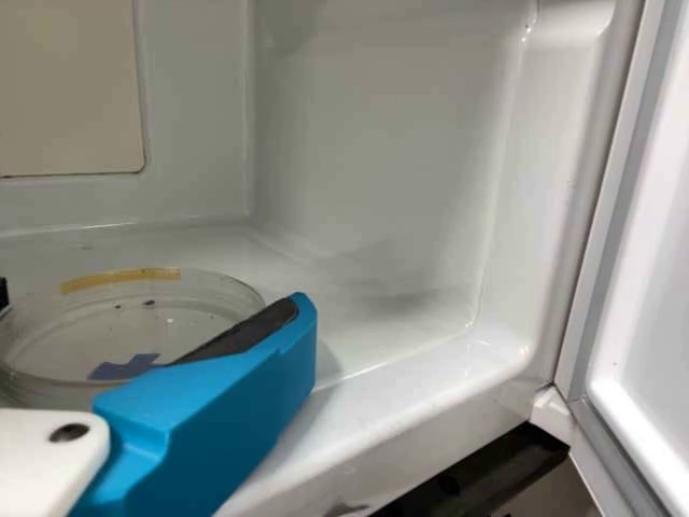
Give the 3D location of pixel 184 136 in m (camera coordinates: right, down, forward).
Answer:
(-0.115, -0.088, 0.352)

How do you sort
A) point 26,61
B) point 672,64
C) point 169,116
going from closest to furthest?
point 672,64 < point 26,61 < point 169,116

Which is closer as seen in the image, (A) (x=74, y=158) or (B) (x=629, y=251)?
(B) (x=629, y=251)

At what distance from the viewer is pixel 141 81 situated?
0.324 meters

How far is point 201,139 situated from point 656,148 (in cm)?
29.6

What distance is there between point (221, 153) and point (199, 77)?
55 mm

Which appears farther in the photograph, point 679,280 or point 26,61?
point 26,61

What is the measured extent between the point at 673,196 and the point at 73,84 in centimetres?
32.3

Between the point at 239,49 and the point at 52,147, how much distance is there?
0.465 ft

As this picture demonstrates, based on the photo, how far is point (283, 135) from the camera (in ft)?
1.100

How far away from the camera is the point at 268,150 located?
35.5 centimetres

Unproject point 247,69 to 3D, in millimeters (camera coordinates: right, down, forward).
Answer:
(-71, -138, 357)

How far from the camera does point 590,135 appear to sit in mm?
159

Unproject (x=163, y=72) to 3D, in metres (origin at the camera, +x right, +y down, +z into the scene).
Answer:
(-0.122, -0.125, 0.330)

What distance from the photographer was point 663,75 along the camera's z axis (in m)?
0.141

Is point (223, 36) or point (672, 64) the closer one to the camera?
point (672, 64)

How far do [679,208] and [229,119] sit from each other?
302mm

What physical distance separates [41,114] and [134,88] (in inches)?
2.28

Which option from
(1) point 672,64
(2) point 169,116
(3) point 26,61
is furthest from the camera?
(2) point 169,116

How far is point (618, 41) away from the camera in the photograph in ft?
0.490

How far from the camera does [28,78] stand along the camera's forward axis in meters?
0.290

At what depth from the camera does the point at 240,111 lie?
367 millimetres

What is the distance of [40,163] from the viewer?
309mm
